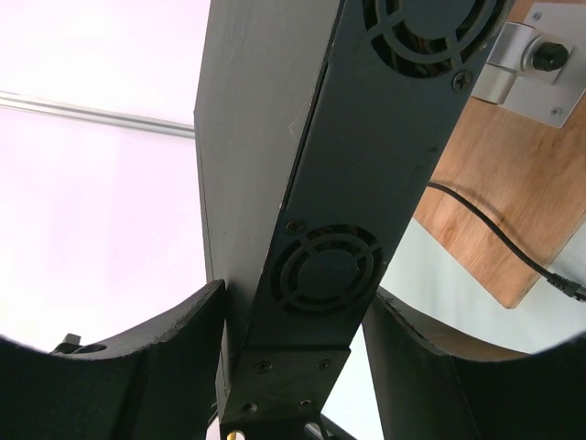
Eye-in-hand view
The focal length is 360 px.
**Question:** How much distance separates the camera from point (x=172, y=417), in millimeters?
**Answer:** 79 millimeters

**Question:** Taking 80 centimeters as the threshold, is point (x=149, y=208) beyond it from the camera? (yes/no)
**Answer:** yes

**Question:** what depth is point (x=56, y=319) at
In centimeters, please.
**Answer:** 84.5 centimeters

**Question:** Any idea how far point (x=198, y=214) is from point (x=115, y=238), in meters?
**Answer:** 0.220 meters

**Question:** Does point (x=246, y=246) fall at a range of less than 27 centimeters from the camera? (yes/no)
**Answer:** yes

